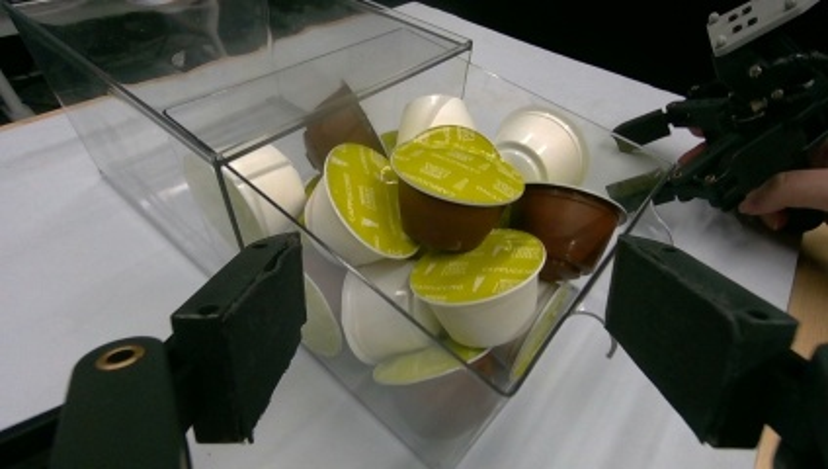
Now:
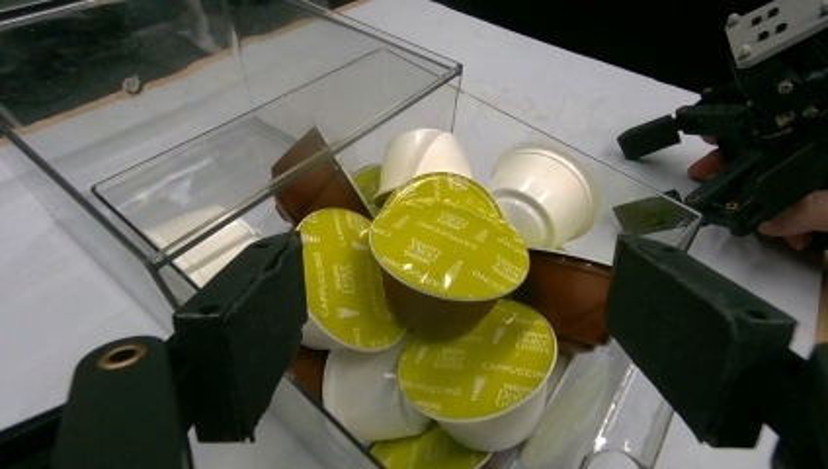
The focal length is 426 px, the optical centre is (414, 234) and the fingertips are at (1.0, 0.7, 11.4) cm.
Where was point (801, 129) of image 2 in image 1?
[772, 112]
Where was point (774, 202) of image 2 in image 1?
[748, 177]
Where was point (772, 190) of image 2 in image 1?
[746, 166]
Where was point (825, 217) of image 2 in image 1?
[796, 194]
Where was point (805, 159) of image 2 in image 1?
[775, 138]
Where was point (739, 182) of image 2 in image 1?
[717, 160]
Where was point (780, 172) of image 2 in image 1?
[753, 150]
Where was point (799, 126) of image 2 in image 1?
[770, 110]
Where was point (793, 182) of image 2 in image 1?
[766, 160]
